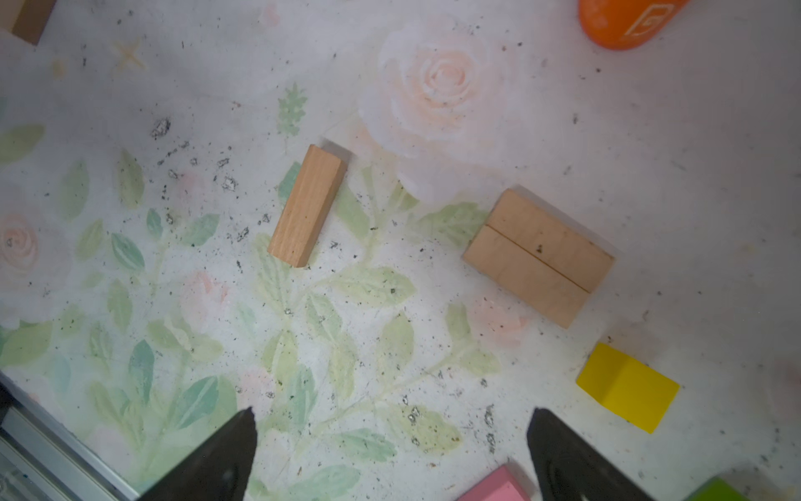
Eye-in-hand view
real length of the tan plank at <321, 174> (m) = 0.075
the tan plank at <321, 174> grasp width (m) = 0.028
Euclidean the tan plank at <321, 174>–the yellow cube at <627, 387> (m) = 0.216
